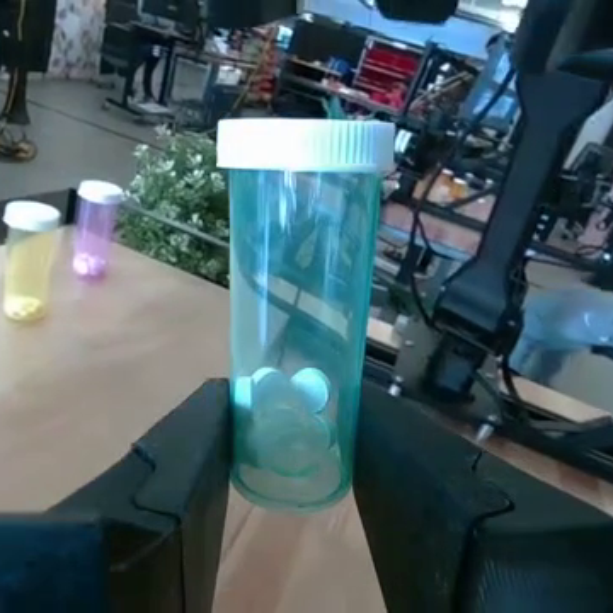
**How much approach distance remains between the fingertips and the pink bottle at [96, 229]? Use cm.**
25.9 cm.

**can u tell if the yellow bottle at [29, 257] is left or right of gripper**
Left.

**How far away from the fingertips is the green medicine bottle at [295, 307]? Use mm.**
31 mm.

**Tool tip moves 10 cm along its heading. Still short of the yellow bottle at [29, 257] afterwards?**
Yes.

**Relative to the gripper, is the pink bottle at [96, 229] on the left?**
Yes.

